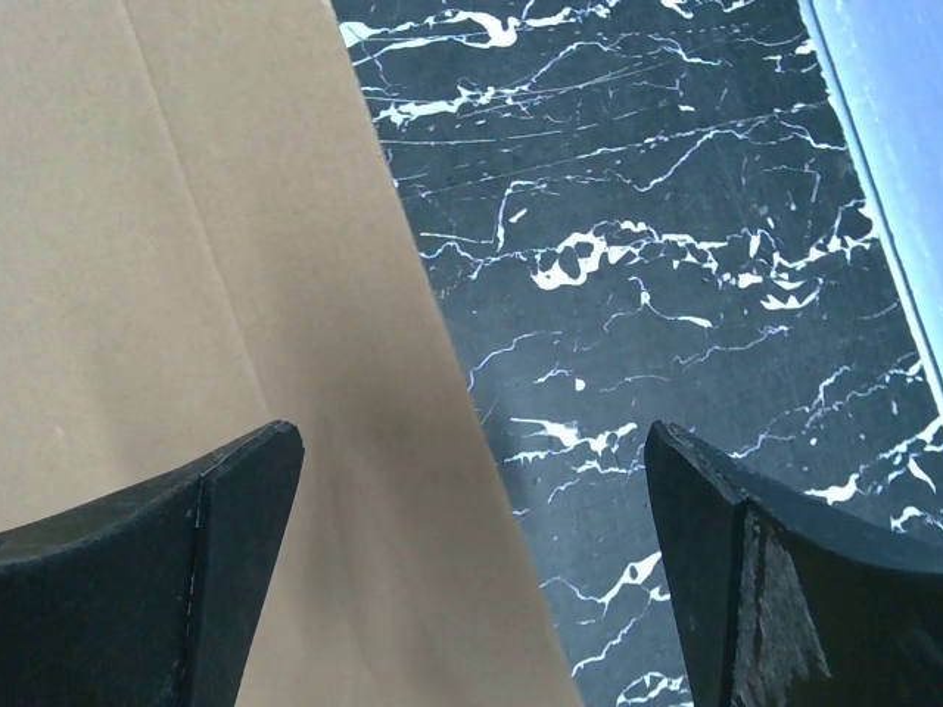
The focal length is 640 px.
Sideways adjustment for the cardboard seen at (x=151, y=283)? Left: 9.5 centimeters.
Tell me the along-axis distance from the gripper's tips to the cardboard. 5.6 centimeters.
